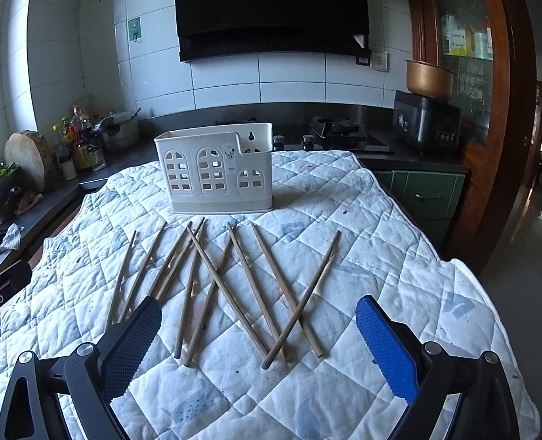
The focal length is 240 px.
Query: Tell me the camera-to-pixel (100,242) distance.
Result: ~35.8 centimetres
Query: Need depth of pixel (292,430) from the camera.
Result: ~14.1 centimetres
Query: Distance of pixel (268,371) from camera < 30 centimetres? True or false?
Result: true
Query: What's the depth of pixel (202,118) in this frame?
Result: ~110.8 centimetres
